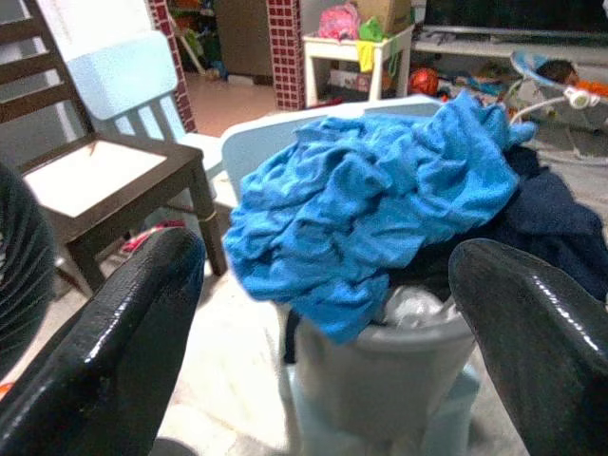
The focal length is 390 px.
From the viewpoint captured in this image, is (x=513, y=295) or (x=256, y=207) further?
(x=256, y=207)

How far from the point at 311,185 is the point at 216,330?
0.87 metres

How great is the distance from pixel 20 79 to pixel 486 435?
1.42 metres

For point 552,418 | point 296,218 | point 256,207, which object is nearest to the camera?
point 552,418

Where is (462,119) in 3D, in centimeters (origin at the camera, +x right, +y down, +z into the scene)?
(15.0, -10.5, 37.6)

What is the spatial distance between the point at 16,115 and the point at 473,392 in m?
1.22

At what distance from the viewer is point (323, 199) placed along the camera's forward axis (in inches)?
13.31

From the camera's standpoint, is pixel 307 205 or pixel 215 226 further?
pixel 215 226

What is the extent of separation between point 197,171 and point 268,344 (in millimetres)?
509

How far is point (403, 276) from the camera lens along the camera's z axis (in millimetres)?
361

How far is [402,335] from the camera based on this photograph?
33.8cm

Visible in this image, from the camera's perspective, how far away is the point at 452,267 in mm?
105

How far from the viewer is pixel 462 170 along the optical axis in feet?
1.21

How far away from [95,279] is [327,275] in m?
0.68

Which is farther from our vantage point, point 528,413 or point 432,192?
point 432,192

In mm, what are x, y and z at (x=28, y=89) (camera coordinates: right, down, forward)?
(-762, -378, 1058)

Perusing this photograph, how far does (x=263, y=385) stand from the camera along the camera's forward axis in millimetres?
980

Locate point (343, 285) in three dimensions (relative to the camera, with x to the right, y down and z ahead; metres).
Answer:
(0.031, 0.050, 0.336)

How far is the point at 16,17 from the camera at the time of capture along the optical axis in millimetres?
1007

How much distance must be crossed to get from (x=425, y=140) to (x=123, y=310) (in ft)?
1.16

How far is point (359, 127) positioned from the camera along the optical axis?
452mm

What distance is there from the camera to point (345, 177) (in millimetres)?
342

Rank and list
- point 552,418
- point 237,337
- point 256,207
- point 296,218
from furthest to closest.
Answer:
point 237,337, point 256,207, point 296,218, point 552,418
